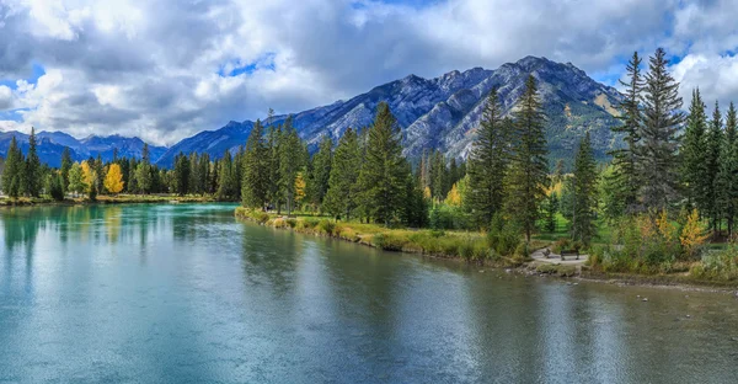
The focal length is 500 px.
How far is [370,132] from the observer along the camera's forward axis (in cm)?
6912

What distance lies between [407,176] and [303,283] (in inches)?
1509

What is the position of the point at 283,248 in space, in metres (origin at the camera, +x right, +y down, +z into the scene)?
(-8.95, 5.86, 51.97)

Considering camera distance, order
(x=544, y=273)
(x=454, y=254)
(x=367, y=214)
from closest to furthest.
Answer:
(x=544, y=273) < (x=454, y=254) < (x=367, y=214)

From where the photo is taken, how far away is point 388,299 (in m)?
29.9

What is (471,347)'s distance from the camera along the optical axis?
21312 mm

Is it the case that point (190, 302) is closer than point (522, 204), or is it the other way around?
point (190, 302)

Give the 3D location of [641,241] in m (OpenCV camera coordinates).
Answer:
(19.76, 3.61, 36.00)

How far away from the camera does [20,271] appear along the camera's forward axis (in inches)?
1398

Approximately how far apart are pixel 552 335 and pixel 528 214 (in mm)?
28320

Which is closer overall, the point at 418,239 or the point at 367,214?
the point at 418,239

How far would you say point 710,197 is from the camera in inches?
1969

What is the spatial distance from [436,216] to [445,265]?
2812 centimetres

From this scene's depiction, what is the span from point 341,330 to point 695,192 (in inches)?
1718

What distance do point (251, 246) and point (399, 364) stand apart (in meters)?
35.8

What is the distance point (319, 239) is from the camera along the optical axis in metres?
61.2

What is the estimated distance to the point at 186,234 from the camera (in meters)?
62.5

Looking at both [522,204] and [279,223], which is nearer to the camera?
[522,204]

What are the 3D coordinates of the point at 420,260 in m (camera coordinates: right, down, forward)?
(4.71, 6.30, 45.81)

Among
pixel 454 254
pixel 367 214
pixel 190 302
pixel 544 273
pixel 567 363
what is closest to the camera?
pixel 567 363

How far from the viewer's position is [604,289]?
33.1 metres

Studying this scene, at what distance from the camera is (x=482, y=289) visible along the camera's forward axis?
33.1 meters

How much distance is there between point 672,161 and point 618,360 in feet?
98.6
